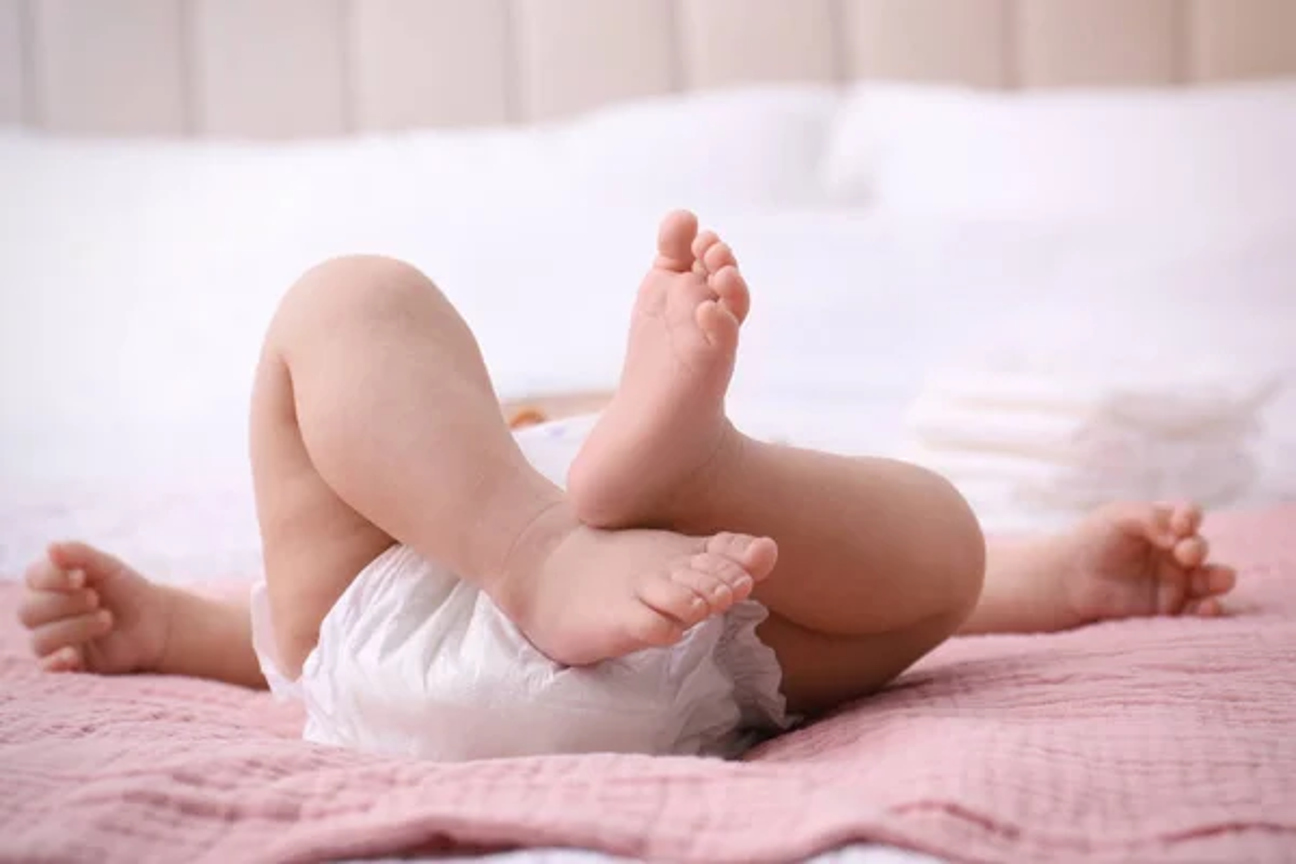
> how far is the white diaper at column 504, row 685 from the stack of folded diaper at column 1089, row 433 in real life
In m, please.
Just about 0.57 m.
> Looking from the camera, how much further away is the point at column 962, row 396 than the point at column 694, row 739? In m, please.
It's 0.48 m deeper.
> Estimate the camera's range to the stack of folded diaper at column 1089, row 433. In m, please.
Somewhere near 1.36 m.
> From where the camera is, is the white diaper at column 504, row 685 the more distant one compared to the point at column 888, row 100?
No.
